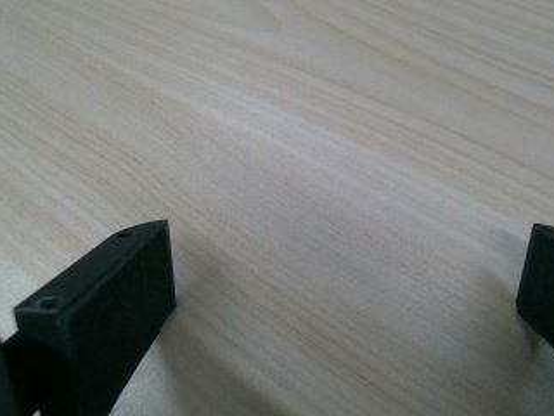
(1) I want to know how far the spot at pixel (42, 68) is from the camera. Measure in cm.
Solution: About 14.8 centimeters
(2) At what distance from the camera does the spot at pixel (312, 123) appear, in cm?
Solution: About 12.7 centimeters
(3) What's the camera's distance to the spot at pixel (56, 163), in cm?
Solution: About 12.7 centimeters
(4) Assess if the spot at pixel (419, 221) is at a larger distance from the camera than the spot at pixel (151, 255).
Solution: Yes
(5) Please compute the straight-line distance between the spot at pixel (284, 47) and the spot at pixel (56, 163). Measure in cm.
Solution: About 9.0 centimeters
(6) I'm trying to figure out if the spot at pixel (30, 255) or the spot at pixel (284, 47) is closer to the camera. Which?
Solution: The spot at pixel (30, 255)
